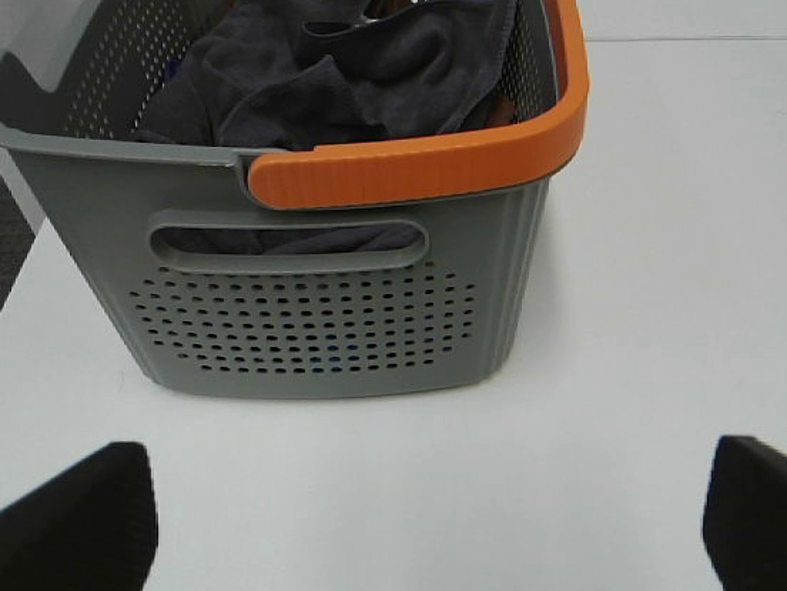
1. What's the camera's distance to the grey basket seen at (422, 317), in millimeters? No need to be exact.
360
